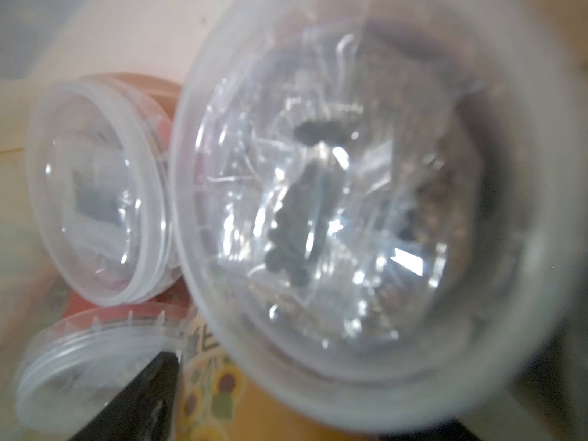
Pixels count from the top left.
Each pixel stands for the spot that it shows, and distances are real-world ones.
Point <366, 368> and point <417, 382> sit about 1.7 cm from each other.
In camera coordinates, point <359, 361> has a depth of 9.7 cm.
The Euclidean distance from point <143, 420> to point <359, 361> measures 7.5 cm.
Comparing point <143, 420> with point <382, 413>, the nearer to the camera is point <143, 420>.
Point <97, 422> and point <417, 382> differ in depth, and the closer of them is point <97, 422>.
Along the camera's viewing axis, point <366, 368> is 9.6 cm out.
